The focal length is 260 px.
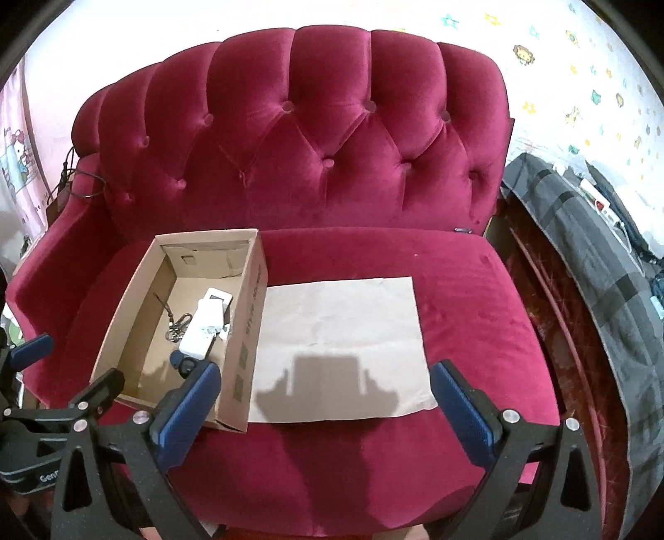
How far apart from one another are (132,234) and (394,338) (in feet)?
2.45

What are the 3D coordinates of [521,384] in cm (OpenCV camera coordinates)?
(34.8, 17.4, 33.4)

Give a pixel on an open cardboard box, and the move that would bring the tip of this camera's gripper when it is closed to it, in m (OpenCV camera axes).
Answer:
(245, 332), offset (-0.111, 0.026, 0.203)

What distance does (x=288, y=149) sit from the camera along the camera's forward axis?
1.576 feet

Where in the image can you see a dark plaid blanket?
(589, 249)

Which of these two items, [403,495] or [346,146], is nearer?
[403,495]

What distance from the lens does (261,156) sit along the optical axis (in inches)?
19.07

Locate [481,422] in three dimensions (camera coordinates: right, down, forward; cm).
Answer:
(5.1, 4.4, 6.4)

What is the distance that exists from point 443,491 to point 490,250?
54.2cm

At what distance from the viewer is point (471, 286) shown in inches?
18.33

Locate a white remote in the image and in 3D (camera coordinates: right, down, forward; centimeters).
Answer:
(203, 328), at (-19.6, 6.7, 37.4)

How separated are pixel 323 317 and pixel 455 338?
233mm

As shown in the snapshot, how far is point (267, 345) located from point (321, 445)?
17.8 centimetres

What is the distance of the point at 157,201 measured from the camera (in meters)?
0.54

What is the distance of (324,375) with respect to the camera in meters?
0.36

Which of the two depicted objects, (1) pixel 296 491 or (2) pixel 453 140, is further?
(2) pixel 453 140

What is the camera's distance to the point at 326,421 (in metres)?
0.32

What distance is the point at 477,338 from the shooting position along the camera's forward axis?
398 millimetres

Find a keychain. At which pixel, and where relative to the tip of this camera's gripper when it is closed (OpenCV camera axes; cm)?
(179,326), offset (-26.8, 3.6, 27.7)

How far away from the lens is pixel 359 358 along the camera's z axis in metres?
0.38

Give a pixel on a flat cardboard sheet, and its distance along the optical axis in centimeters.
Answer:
(340, 316), 42.6 centimeters
